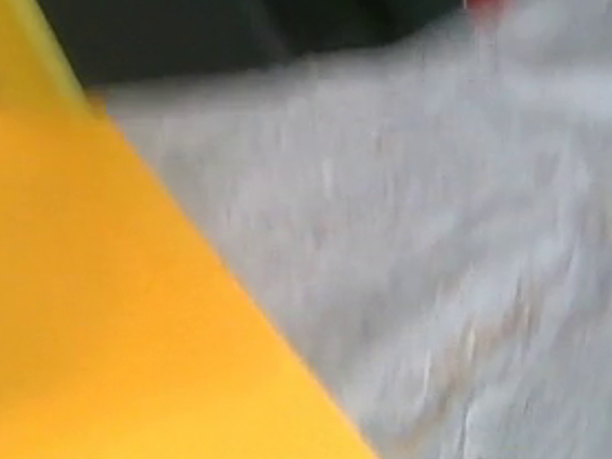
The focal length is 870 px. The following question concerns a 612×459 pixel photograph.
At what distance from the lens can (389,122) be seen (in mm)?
278

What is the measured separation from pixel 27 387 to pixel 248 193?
0.084m

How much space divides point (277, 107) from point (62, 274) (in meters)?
0.090

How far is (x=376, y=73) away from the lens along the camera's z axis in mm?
280

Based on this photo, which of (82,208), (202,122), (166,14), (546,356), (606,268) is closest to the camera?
(166,14)

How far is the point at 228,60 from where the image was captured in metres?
0.127

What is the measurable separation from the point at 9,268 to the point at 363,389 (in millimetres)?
106

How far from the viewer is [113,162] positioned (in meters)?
0.202

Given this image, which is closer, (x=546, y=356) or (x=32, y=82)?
(x=32, y=82)

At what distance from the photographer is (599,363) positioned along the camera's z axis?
297mm

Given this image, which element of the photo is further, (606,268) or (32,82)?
(606,268)

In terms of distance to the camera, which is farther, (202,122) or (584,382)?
(584,382)

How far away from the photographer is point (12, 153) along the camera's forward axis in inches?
7.63

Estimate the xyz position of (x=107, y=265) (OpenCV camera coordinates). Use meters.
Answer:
(-0.047, 0.009, 0.200)

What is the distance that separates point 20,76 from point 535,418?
0.195 m

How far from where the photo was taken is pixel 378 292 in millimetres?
259

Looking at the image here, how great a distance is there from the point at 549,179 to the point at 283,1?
7.90 inches

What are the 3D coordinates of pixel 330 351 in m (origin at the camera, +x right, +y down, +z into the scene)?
(0.006, 0.034, 0.246)

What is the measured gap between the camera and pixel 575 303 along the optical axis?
0.298 meters

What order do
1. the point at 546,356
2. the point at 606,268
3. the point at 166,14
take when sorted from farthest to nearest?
the point at 606,268 → the point at 546,356 → the point at 166,14

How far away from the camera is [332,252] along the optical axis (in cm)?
25.4

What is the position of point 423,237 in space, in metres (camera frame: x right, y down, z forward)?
(0.035, 0.002, 0.273)

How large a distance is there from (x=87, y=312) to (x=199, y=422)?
0.037 metres
